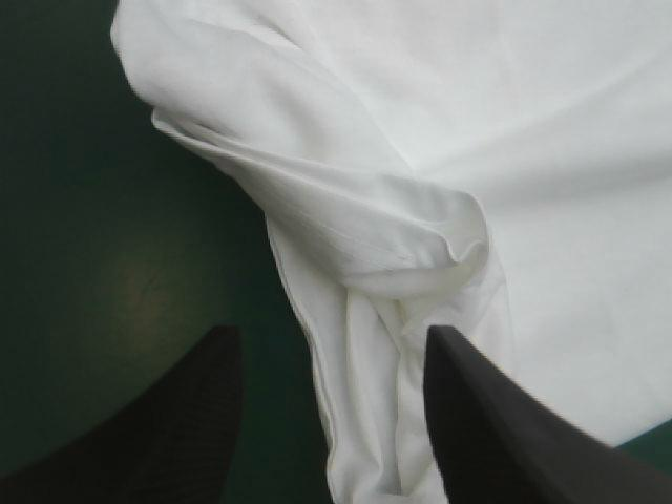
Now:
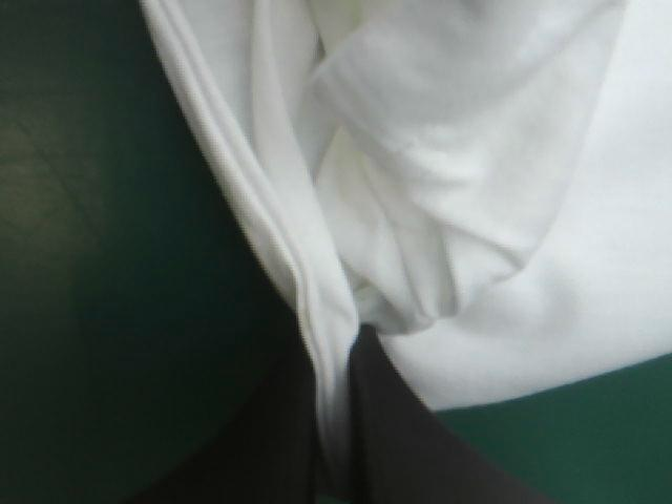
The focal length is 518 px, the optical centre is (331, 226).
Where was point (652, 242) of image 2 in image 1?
[559, 391]
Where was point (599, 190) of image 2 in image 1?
[522, 368]
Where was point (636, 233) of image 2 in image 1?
[548, 388]
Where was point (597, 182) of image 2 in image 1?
[520, 364]
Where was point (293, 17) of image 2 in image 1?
[360, 315]
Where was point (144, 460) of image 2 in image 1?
out of view
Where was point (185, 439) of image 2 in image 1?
out of view
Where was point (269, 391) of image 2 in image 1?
on the gripper
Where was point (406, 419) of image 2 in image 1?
on the gripper
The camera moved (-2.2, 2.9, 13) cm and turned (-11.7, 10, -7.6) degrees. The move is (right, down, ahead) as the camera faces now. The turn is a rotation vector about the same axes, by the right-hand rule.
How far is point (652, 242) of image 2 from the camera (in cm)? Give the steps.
In image 1: (559, 391)
Lens distortion: small
Corrected for the turn = (559, 391) rotated by (11.7, -10, 7.6) degrees = (436, 294)
Parallax in x = 436 - 652 = -216 px
Pixels from centre = 436 - 331 = 105 px
Depth = (focal length * move right - pixels from centre * move ahead) / parallax = (518 * (-2.2) - 105 * 13) / (-216) = (-1139.6 - 1365) / (-216) = -2504.6 / (-216) = 11.6 cm
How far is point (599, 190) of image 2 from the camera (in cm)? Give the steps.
In image 1: (522, 368)
Lens distortion: small
Corrected for the turn = (522, 368) rotated by (11.7, -10, 7.6) degrees = (408, 271)
Parallax in x = 408 - 599 = -191 px
Pixels from centre = 408 - 331 = 77 px
Depth = (focal length * move right - pixels from centre * move ahead) / parallax = (518 * (-2.2) - 77 * 13) / (-191) = (-1139.6 - 1001) / (-191) = -2140.6 / (-191) = 11.2 cm
